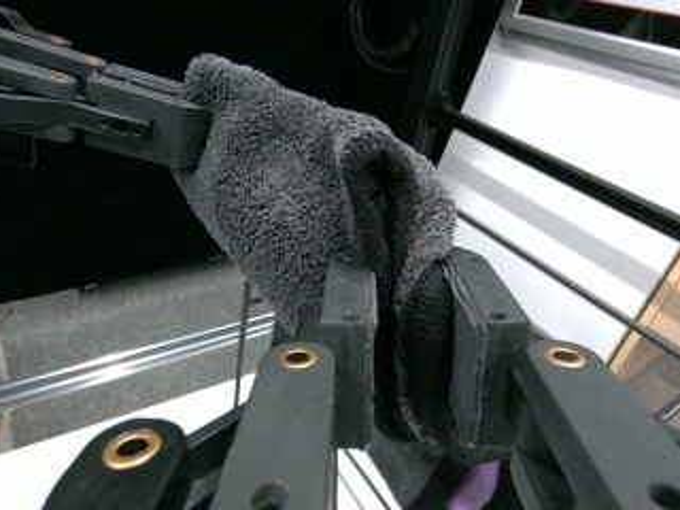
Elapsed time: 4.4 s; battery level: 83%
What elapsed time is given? The elapsed time is 4.4 s.
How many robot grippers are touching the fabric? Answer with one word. Two
Depth to pixel 111,239, please. Use cm. Just the number. 128.6
For this image, determine the depth of pixel 94,90. Use cm. Just the number. 15.8
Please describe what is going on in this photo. Two dark robot grippers are holding a piece of fuzzy grey fabric, one from the left and one from the near side. Behind them are black and metal bars, a white panel and a dark backdrop. A bit of something purple shows near the bottom.
Camera distance of pixel 432,109 in cm? Just the number. 128.7
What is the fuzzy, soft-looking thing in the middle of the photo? A grey towel or cloth.
